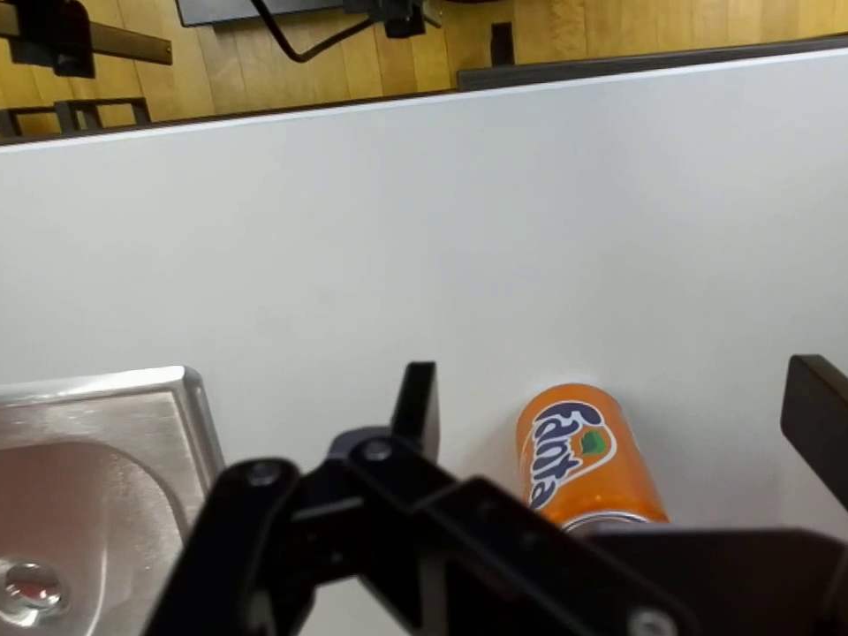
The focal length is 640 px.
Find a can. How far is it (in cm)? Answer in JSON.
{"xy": [584, 473], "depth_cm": 25.0}
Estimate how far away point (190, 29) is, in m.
1.147
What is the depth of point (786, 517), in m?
0.349
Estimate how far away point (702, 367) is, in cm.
32.0
